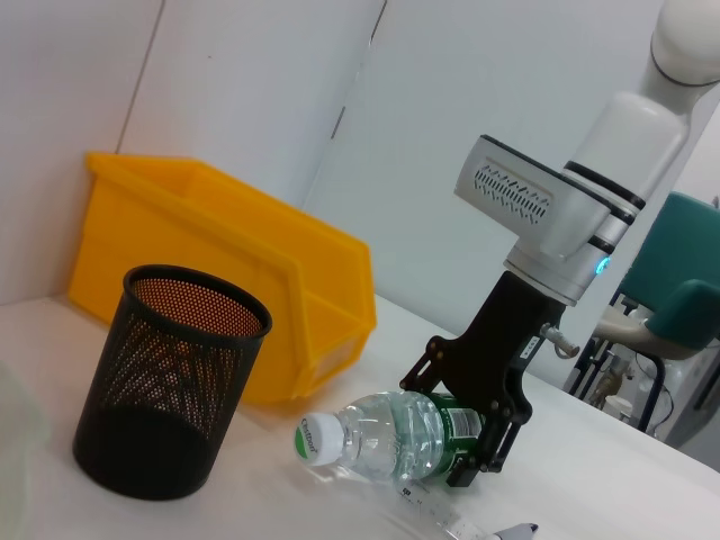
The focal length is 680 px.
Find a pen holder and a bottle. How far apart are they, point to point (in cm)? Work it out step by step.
Pen holder: pixel (169, 381), depth ≈ 35.0 cm
Bottle: pixel (388, 437), depth ≈ 44.3 cm
Gap across the image ≈ 12.7 cm
Depth gap = 44.3 − 35.0 = 9.3 cm
Distance = √(gap across the image² + depth gap²) = √(12.7² + 9.3²) = 15.7 cm
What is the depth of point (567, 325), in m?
0.836
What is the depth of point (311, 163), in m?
0.883
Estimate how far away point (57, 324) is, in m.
0.499
